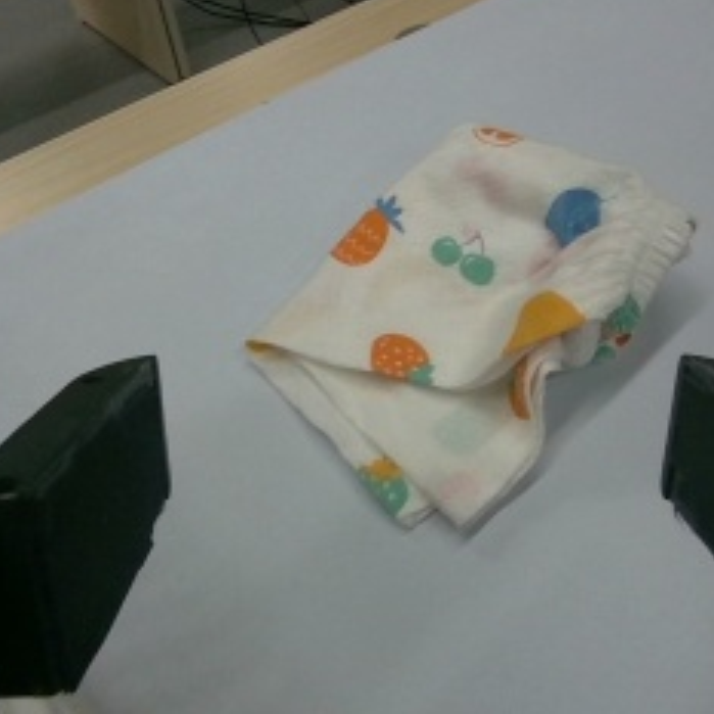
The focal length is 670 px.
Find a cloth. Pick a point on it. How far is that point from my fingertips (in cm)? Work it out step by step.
Where the fingertips would meet: at (421, 391), depth ≈ 11.4 cm
Cloth: at (473, 320), depth ≈ 27.6 cm
Forward = object depth - fingertip depth = 27.6 - 11.4 = 16.2 cm
Right of the fingertips ≈ 3.5 cm
Down from the fingertips ≈ -1.9 cm
Distance = √(forward² + right² + down²) = √(16.2² + 3.5² + (-1.9)²) = 16.7 cm
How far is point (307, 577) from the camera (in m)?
0.226
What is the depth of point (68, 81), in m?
1.867
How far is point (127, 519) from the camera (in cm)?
8.5
